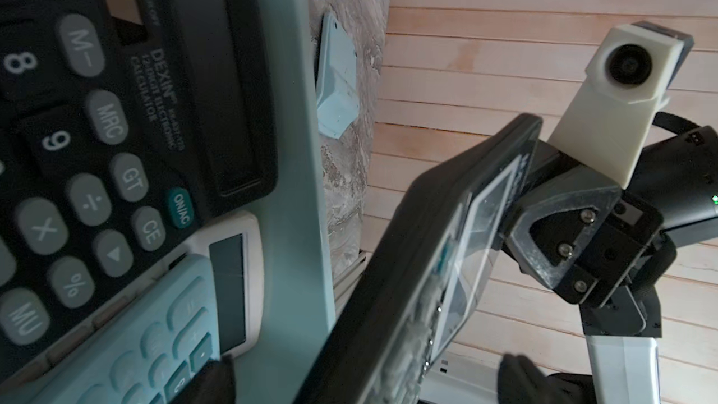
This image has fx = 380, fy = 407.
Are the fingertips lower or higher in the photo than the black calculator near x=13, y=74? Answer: In the photo, the fingertips appear lower than the black calculator near x=13, y=74.
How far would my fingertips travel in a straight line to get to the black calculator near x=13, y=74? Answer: The black calculator near x=13, y=74 is located 11.4 cm from the end effector's fingertips.
